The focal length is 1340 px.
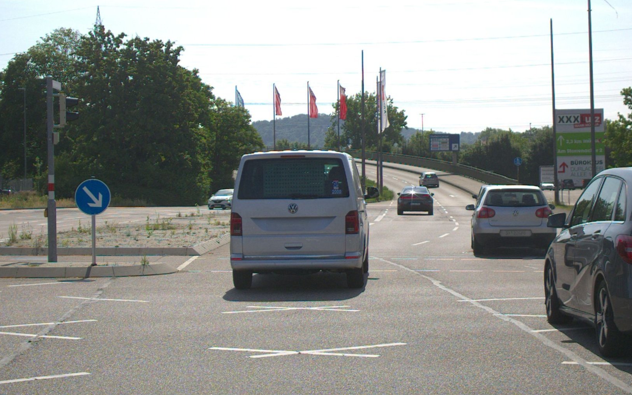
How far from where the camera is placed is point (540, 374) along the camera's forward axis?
387 inches

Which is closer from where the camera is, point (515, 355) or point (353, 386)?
point (353, 386)

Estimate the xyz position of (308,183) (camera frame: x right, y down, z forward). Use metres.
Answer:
(-0.10, -0.18, 17.60)

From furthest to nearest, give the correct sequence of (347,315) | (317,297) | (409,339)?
(317,297) → (347,315) → (409,339)

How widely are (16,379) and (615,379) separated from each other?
4.38 m

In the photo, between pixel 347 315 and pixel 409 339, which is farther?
pixel 347 315

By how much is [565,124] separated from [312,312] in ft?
217

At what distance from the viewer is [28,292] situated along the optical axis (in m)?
18.4

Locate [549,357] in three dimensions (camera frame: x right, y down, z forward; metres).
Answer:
(1.88, 1.28, 10.78)

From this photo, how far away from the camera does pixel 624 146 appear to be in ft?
238

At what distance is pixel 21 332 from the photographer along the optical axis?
13.0 metres

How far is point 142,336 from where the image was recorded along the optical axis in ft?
41.6

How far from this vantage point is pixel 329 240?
17.6 metres

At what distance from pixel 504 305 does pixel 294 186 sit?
11.3 feet

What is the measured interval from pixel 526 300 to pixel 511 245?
434 inches

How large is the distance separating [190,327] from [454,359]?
3.56 m

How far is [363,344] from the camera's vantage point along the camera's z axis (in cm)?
1202

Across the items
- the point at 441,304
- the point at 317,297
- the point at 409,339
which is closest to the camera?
the point at 409,339

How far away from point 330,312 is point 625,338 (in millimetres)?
5333

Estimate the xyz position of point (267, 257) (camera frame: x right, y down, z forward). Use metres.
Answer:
(-0.64, 0.78, 17.62)

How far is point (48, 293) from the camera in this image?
18.2 m

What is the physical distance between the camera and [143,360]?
435 inches

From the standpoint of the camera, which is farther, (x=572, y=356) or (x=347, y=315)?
(x=347, y=315)
